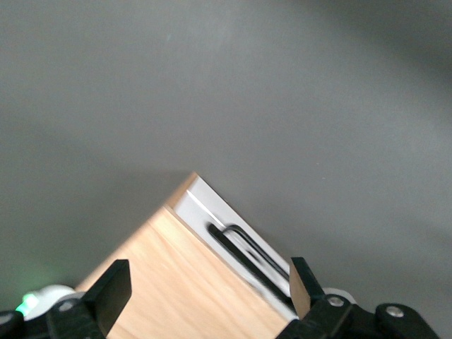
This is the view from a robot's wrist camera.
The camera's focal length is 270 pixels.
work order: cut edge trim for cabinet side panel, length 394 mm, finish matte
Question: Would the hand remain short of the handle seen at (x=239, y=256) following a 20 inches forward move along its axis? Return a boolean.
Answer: false

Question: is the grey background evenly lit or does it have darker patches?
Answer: it has darker patches

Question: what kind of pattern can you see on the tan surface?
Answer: it has a light wood grain running along it.

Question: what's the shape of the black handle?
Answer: long and thin with rounded ends

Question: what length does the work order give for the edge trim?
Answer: 394 mm

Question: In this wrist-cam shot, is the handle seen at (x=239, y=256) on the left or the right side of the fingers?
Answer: right

